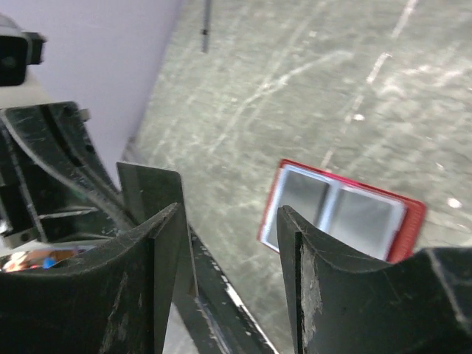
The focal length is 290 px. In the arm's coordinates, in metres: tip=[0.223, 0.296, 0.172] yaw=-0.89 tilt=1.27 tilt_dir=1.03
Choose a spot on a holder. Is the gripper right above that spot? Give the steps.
Holder: at (343, 215)
Where the gripper would land: (370, 221)
Offset right in the image ≈ -0.026 m
Offset up in the image ≈ 0.007 m
Image right, in the arm's axes = (cos(yaw), sin(yaw)) = (cos(-0.89), sin(-0.89)) = (0.629, -0.777)
Image up, in the arm's axes = (-sin(yaw), cos(yaw)) = (0.777, 0.629)
Move = offset right × image right + offset up × image up = -0.026 × (0.629, -0.777) + 0.007 × (0.777, 0.629) = (-0.011, 0.025) m
New position = tip + move = (0.223, 0.296) + (-0.011, 0.025) = (0.212, 0.321) m
Length of the move = √((-0.011)² + 0.025²) = 0.027 m
Lined up (within 0.02 m)? 0.027 ≥ 0.02, so no
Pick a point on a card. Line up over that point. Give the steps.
Card: at (151, 193)
Where the gripper would land: (370, 221)
Offset right in the image ≈ -0.047 m
Offset up in the image ≈ 0.010 m
Image right, in the arm's axes = (cos(yaw), sin(yaw)) = (cos(-0.89), sin(-0.89)) = (0.629, -0.777)
Image up, in the arm's axes = (-sin(yaw), cos(yaw)) = (0.777, 0.629)
Move = offset right × image right + offset up × image up = -0.047 × (0.629, -0.777) + 0.010 × (0.777, 0.629) = (-0.022, 0.043) m
New position = tip + move = (0.223, 0.296) + (-0.022, 0.043) = (0.201, 0.339) m
Length of the move = √((-0.022)² + 0.043²) = 0.048 m
Lined up before moving (within 0.02 m)? 0.048 ≥ 0.02, so no
